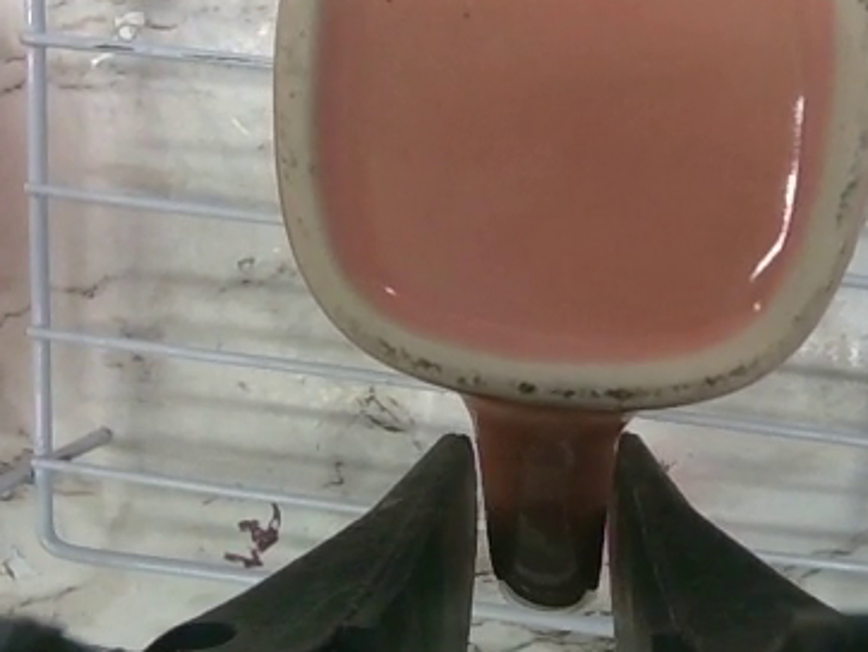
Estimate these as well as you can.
Left/right offset of the mug handle at pixel (547, 509) with respect to the end effector? -> Right 0.2 centimeters.
How far away from the viewer does the mug handle at pixel (547, 509) sit? -> 11.9 centimeters.
